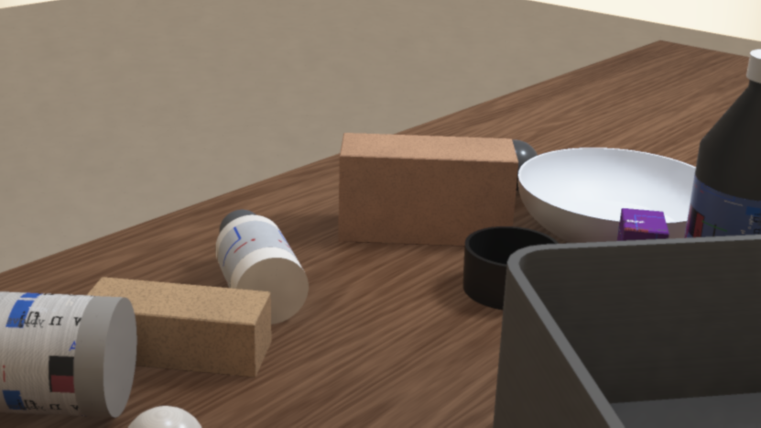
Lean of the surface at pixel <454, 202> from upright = 0 deg
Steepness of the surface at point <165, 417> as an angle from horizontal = 9 deg
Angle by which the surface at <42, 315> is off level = 21 deg
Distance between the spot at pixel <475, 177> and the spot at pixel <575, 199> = 5.3 inches
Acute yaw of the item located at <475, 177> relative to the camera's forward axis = 89 deg
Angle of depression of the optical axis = 23 deg
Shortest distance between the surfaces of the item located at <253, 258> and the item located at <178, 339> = 0.5 inches
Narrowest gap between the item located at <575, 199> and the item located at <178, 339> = 9.0 inches
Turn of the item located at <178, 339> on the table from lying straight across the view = 7 deg
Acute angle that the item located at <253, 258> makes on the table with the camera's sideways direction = 71 deg
